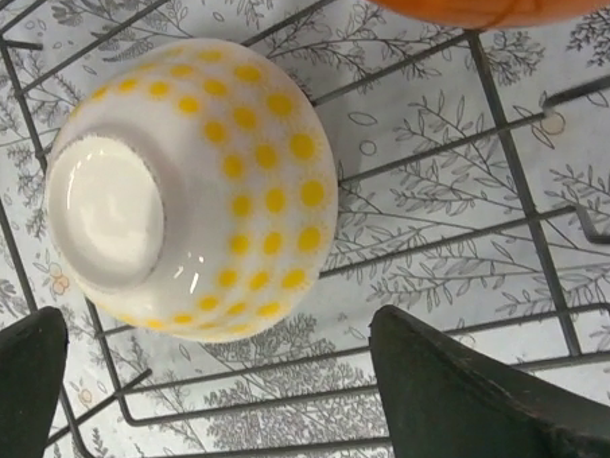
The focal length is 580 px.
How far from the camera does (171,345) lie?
280mm

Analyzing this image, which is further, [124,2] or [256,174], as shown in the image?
[124,2]

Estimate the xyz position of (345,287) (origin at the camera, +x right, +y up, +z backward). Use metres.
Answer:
(0.016, -0.024, -0.243)

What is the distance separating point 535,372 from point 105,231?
0.16 m

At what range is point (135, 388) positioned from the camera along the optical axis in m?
0.29

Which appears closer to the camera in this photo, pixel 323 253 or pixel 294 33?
pixel 323 253

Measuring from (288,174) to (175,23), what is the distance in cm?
10.5

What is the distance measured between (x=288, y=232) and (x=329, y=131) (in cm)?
5.6

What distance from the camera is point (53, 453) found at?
0.33 metres

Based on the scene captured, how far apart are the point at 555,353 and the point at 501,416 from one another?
147mm

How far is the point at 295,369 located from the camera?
0.26 metres

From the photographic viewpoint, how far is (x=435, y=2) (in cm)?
13.9

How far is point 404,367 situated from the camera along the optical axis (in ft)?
0.41

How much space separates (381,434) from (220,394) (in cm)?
7.8

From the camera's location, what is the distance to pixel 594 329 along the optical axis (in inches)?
8.35

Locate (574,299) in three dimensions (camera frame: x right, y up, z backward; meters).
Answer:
(0.091, -0.024, -0.213)

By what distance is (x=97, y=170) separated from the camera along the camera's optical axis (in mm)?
184

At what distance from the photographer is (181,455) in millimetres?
288

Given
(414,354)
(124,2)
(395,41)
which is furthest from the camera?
(124,2)

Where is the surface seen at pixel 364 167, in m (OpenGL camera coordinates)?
(0.022, 0.024, -0.232)

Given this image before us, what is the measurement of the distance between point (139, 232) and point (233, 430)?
5.32 inches

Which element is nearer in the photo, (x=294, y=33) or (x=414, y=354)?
(x=414, y=354)

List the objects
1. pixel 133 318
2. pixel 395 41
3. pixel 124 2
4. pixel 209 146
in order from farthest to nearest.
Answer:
1. pixel 124 2
2. pixel 395 41
3. pixel 133 318
4. pixel 209 146
